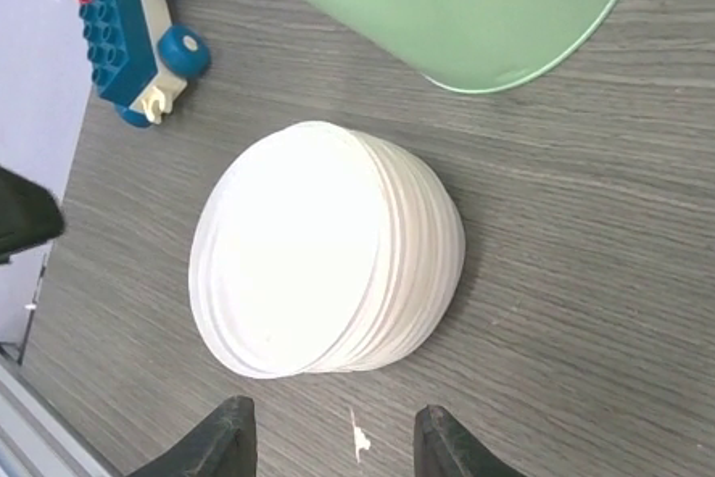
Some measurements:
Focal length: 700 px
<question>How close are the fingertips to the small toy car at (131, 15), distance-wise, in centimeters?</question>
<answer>Around 32.2 centimetres, I'd say.</answer>
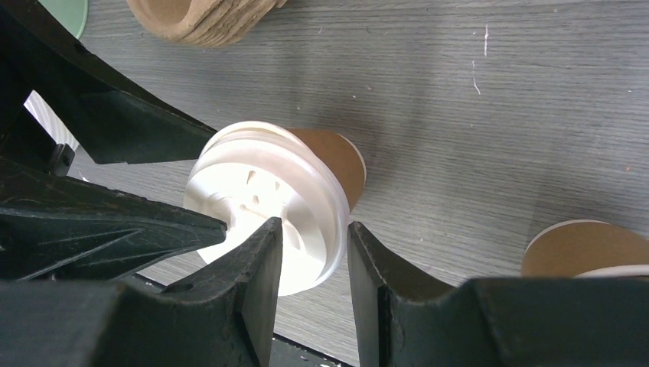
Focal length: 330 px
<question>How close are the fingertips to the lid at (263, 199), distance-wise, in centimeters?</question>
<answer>Around 2.6 centimetres, I'd say.</answer>
